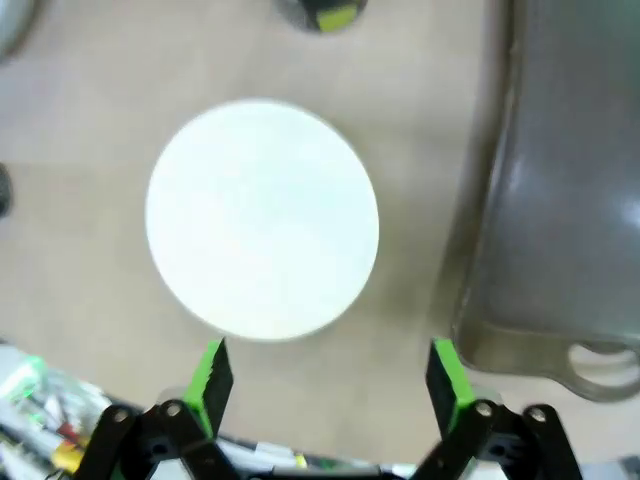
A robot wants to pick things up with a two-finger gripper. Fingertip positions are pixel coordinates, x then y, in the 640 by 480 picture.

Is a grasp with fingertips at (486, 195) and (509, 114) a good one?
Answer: No

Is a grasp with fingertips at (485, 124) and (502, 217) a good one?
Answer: No

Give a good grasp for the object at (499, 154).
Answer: [[468, 166], [519, 177]]

